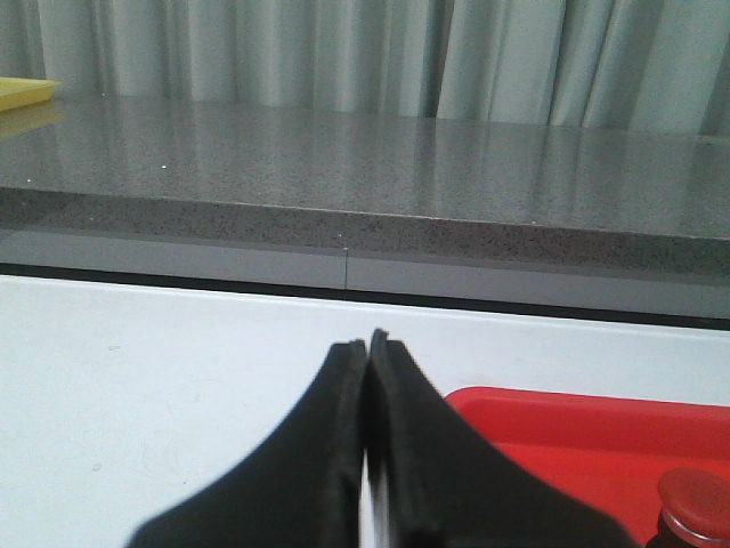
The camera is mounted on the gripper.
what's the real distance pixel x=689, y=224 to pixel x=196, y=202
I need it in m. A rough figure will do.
0.48 m
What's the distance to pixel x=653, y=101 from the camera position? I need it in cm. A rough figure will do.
112 cm
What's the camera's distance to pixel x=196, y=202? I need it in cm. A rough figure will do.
55 cm
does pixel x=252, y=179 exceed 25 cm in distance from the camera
yes
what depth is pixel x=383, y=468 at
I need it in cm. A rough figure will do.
9 cm
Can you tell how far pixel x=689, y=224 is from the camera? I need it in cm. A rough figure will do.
55 cm
